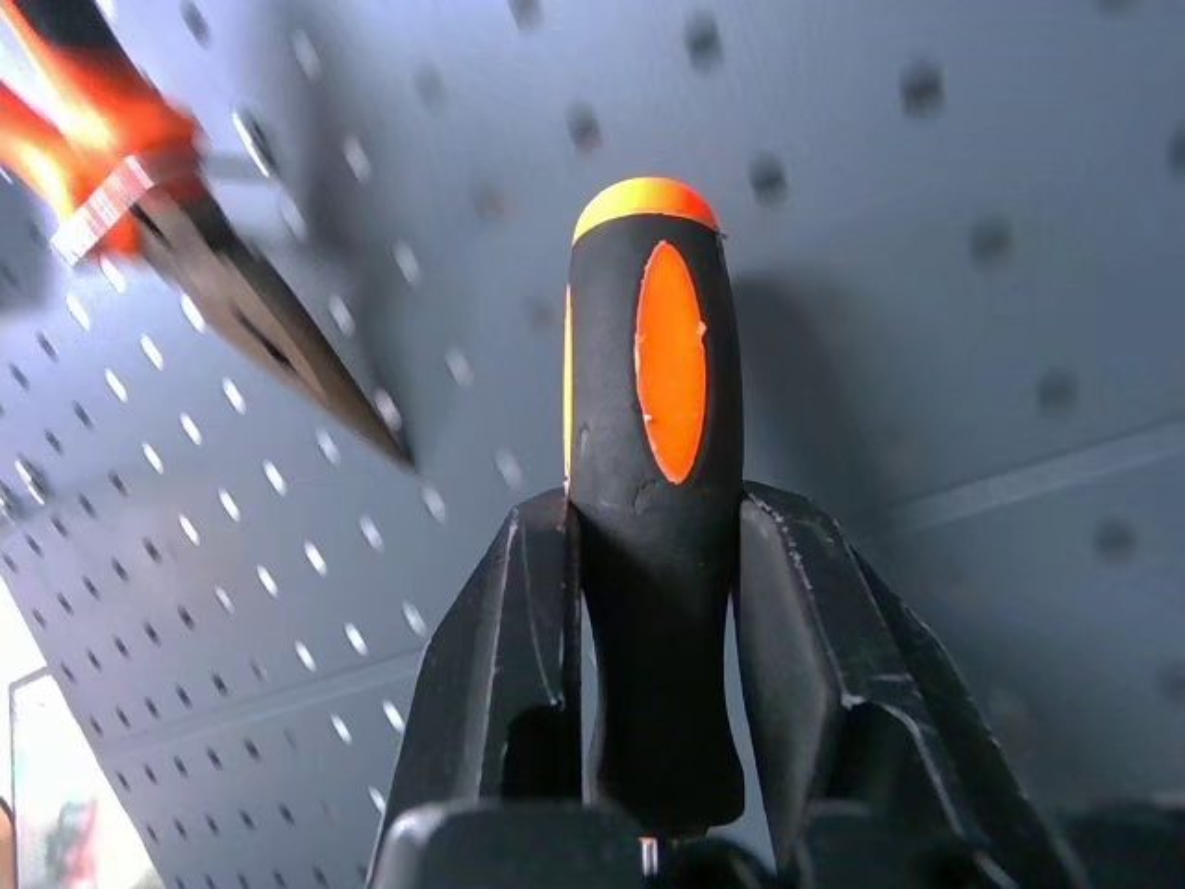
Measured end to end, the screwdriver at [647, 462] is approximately 80 millimeters.
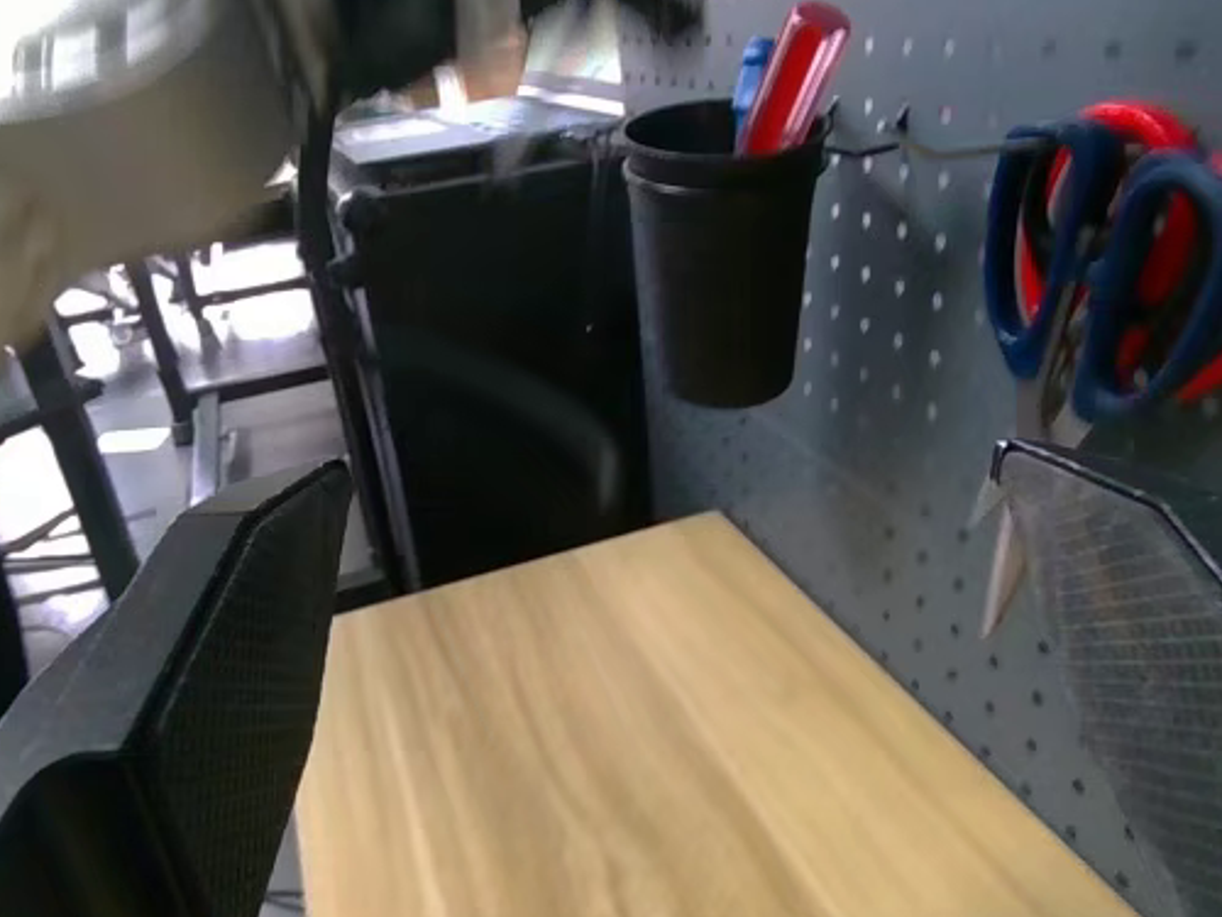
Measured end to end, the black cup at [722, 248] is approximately 127 millimeters.
